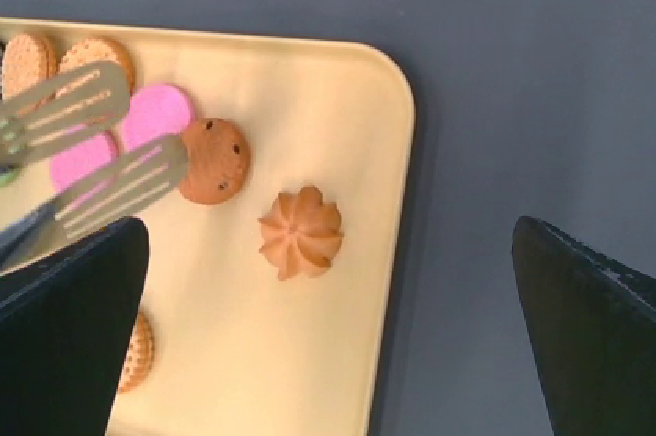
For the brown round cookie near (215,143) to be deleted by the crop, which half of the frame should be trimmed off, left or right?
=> Left
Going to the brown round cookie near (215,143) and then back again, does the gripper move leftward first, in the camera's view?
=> Yes
